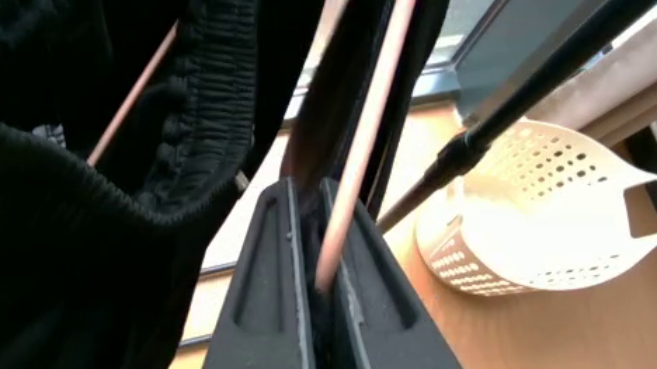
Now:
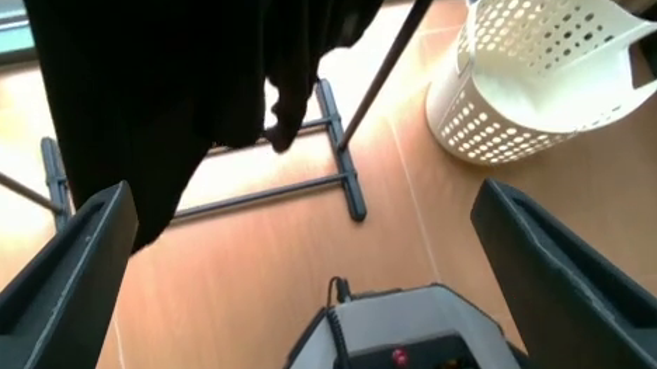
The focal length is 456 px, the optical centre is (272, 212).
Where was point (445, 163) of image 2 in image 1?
[439, 291]
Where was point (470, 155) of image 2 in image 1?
[463, 288]
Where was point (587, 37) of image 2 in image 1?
[580, 174]
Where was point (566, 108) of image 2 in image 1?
[562, 241]
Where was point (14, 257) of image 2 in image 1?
out of view
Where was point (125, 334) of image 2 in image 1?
out of view
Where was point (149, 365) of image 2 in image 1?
out of view
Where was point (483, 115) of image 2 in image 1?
[473, 265]
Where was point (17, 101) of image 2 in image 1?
out of view
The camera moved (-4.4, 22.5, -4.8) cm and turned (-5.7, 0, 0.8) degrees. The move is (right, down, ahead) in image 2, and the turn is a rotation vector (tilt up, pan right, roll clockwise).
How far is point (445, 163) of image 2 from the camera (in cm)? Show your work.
In image 1: (439, 291)
Lens distortion: small
With the camera's turn undone = (439, 291) rotated by (5.7, 0, -0.8) degrees = (438, 243)
Parallax in y = 243 − 163 = 80 px
Pixels from centre = 243 − 212 = 31 px
Depth = (focal length × move down − pixels from centre × move ahead) / parallax = (456 × 22.5 − 31 × (-4.8)) / 80 = (10260 − (-148.8)) / 80 = 10408.8 / 80 = 130.1 cm
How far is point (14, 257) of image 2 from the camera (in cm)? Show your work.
In image 1: out of view, so can't triangulate
Depth by eye ≈ 116.9 cm
